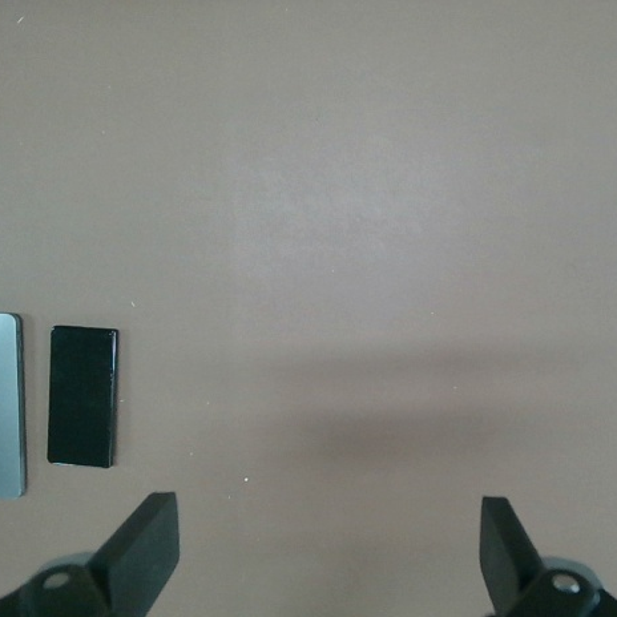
> What does the black phone seen at x=83, y=353 measure across? Answer in m.
0.074 m
> How far does the black phone seen at x=83, y=353 lie from the point of view of this shot? Answer in m.
0.567 m
> What size is the black phone seen at x=83, y=353 along its longest edge? Answer in m.
0.156 m
